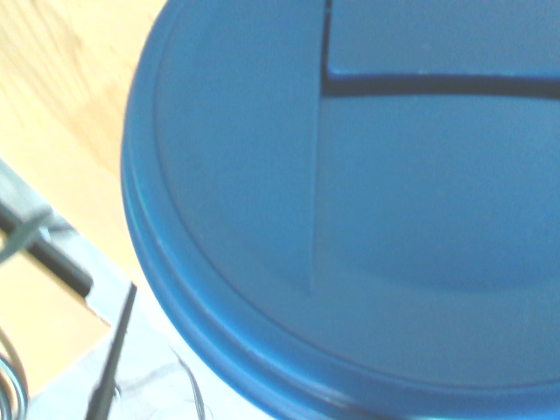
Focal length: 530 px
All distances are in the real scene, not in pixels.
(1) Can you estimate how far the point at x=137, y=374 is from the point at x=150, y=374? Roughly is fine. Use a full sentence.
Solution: The distance from the point at x=150, y=374 to the point at x=137, y=374 is 4 centimeters.
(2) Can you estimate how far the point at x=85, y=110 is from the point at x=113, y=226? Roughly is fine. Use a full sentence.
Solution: The distance from the point at x=113, y=226 to the point at x=85, y=110 is 9 centimeters.
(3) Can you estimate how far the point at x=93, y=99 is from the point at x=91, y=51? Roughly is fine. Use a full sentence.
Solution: The distance from the point at x=91, y=51 to the point at x=93, y=99 is 3 centimeters.
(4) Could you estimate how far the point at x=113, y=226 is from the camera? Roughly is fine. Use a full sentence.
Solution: From where the picture was taken, the point at x=113, y=226 is about 39 centimeters away.
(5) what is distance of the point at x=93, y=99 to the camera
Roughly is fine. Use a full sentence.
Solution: The point at x=93, y=99 has a depth from the camera of 36 centimeters.
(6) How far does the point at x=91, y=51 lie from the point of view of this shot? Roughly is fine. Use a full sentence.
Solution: The camera sees the point at x=91, y=51 at a depth of 35 centimeters.
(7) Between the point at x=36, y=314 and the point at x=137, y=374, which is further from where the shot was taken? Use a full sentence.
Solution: Of the point at x=137, y=374 and the point at x=36, y=314, the more distant from the viewpoint is the point at x=137, y=374.
